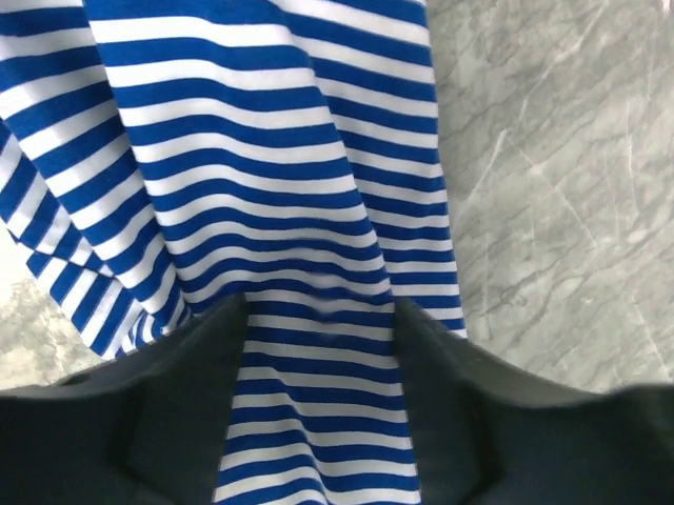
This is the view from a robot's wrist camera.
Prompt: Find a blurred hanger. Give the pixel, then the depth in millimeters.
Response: Can't see any blurred hanger

Prompt: Point to the striped cloth, then give the depth in millimeters.
Response: 263,158, 119 millimetres

Prompt: What's the distance from my viewpoint to the spot at 539,266? Use millimeters.
Response: About 179 millimetres

